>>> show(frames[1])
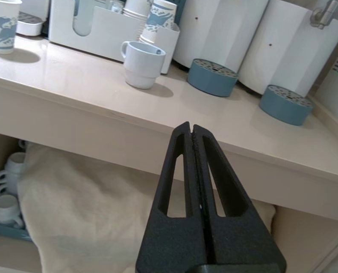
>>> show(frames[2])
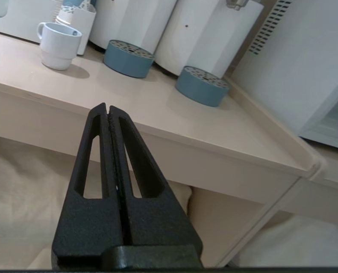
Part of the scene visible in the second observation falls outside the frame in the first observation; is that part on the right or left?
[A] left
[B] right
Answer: [B] right
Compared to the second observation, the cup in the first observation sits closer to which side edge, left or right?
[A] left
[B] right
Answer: [B] right
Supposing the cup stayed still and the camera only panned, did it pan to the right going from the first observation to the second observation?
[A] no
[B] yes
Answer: [B] yes
